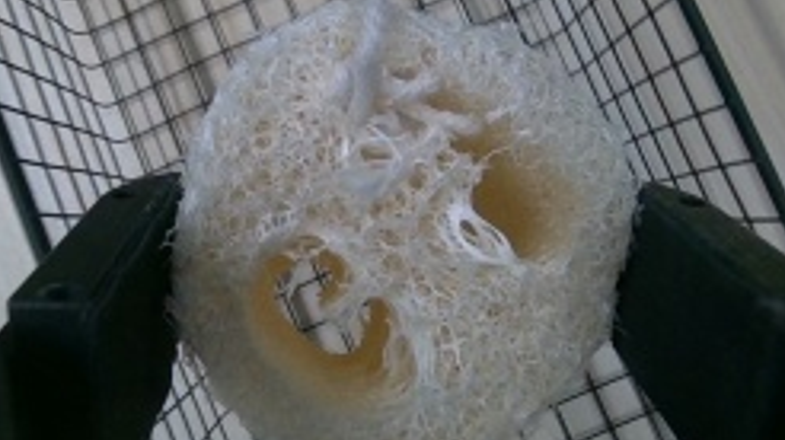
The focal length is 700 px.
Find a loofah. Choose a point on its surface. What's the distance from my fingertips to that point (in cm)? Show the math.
Where the fingertips would meet: at (382, 209), depth ≈ 11.2 cm
Loofah: at (410, 167), depth ≈ 7.3 cm
Forward = object depth − fingertip depth = 7.3 − 11.2 = -3.9 cm
Right of the fingertips ≈ 0.0 cm
Down from the fingertips ≈ -0.7 cm
Straight-line distance = √(forward² + right² + down²) = √((-3.9)² + 0.0² + (-0.7)²) = 4.0 cm
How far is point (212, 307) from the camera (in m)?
0.077
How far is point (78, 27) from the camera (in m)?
0.232
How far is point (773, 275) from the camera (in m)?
0.068
